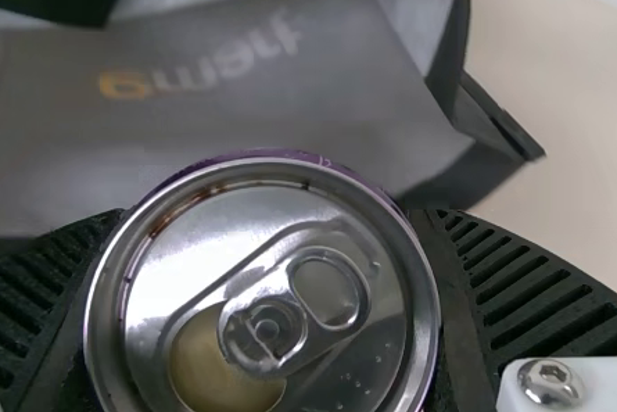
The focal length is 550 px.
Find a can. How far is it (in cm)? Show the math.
Location: (262, 312)
Edge pixels: (85, 329), (438, 329)
Span in pixels = 438 − 85 = 353 px
Physical span ≈ 5.4 cm
Distance from the camera = focal length × physical span / span in pixels = 550 × 5.4 / 353 = 8.4 cm
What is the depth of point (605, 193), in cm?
38.3
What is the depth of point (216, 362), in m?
0.083
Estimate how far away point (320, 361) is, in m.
0.084
